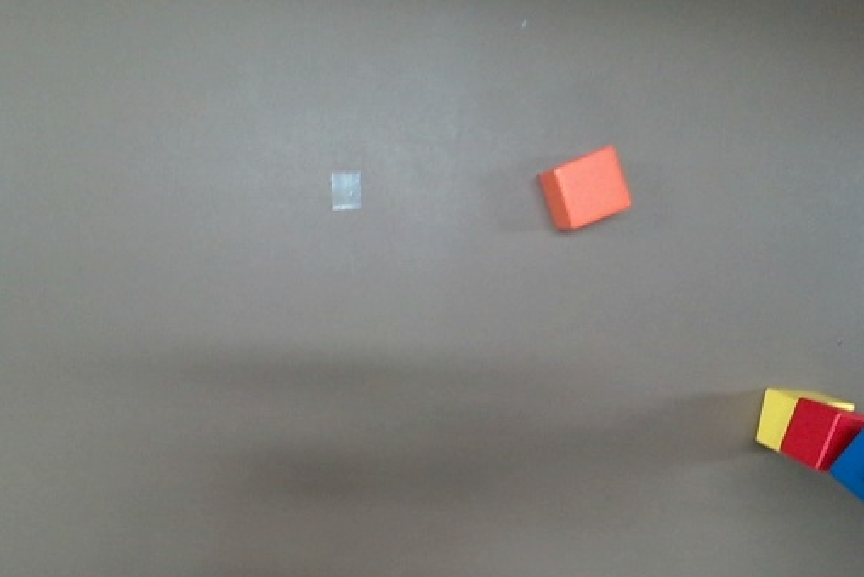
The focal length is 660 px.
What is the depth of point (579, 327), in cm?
57.6
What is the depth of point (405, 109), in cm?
54.0
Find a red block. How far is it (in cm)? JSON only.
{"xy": [820, 433], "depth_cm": 50.9}
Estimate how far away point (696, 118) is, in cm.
54.5
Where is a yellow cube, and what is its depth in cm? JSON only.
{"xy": [778, 404], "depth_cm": 56.9}
